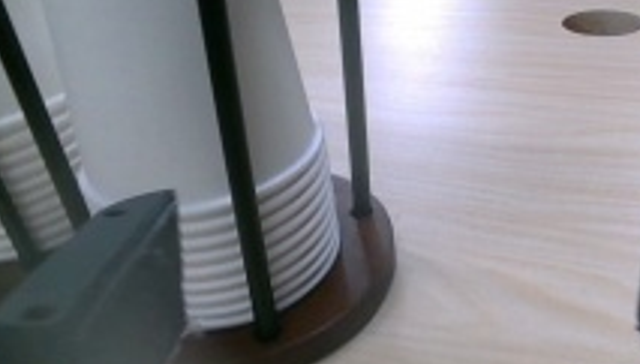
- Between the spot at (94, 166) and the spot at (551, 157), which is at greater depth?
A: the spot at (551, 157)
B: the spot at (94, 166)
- A
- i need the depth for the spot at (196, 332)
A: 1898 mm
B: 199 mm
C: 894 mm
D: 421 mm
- B
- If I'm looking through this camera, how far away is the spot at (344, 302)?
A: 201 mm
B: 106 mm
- A
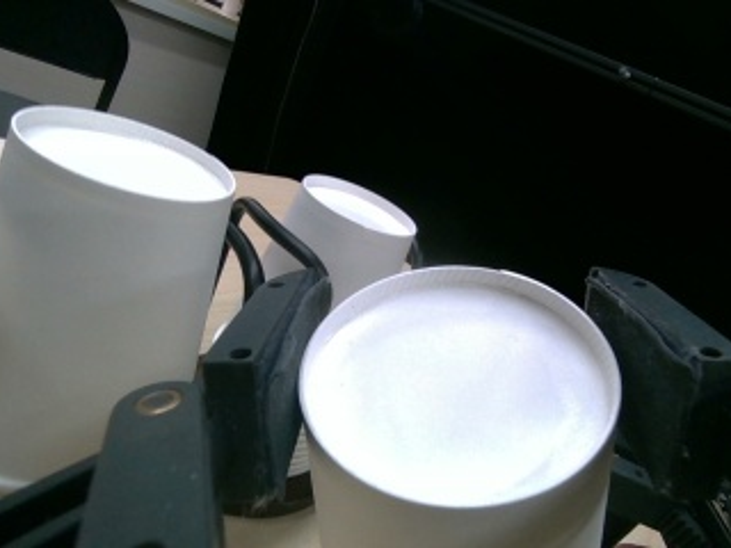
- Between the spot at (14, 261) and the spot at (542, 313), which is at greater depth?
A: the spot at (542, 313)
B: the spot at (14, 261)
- B
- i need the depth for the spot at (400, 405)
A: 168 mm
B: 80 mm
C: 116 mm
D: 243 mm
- B
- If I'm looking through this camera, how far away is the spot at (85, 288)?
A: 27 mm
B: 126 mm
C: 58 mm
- B
